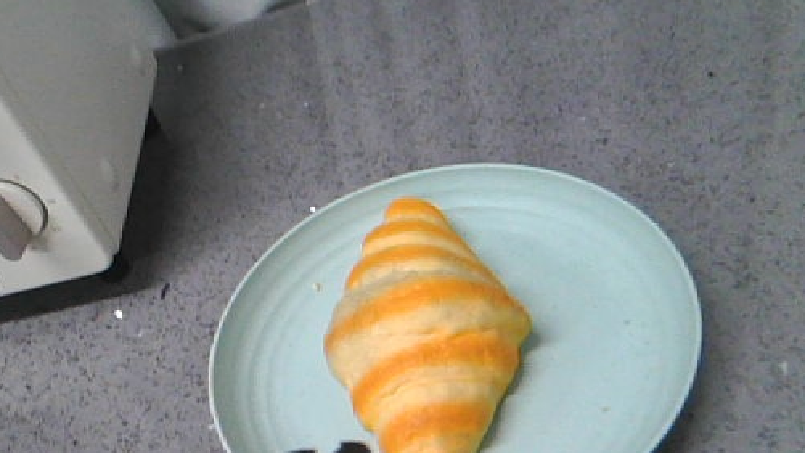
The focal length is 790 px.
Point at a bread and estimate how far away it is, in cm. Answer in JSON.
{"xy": [426, 336], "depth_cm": 30.3}
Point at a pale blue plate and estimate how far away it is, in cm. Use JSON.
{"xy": [604, 285], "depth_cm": 34.5}
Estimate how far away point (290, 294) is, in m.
0.392
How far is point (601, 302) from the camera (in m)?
0.340
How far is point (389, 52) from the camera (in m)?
0.548
